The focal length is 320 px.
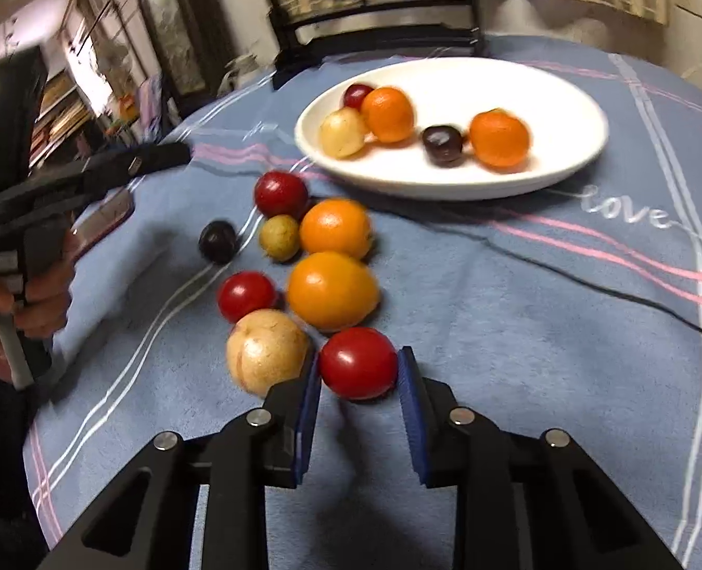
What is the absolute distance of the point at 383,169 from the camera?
216 mm

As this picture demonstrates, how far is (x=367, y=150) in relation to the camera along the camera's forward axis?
23.6 centimetres

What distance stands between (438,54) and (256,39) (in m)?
1.294

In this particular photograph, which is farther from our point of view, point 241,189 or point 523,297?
point 241,189

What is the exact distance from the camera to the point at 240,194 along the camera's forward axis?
0.257 meters

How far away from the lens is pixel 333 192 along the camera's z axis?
8.70 inches

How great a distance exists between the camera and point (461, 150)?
7.42 inches

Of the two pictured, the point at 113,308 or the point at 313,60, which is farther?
the point at 313,60

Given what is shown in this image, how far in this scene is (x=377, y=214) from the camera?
0.641ft

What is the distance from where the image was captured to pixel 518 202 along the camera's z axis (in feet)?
0.561

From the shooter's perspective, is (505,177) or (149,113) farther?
(149,113)

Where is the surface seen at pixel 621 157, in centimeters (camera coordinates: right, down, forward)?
(20.7, -9.7, 16.5)

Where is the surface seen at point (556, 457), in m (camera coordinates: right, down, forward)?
(0.048, 0.041, 0.056)

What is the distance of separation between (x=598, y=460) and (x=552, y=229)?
0.123 metres

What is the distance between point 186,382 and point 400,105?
225 millimetres

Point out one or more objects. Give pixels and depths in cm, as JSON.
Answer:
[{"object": "red tomato", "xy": [358, 363], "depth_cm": 11.3}, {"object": "phone", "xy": [105, 219], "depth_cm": 32.6}, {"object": "pale peach", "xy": [267, 349], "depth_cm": 12.7}, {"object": "white plate", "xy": [564, 91], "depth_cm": 20.1}]

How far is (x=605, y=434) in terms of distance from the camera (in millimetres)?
86

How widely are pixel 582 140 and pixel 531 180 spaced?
0.096m
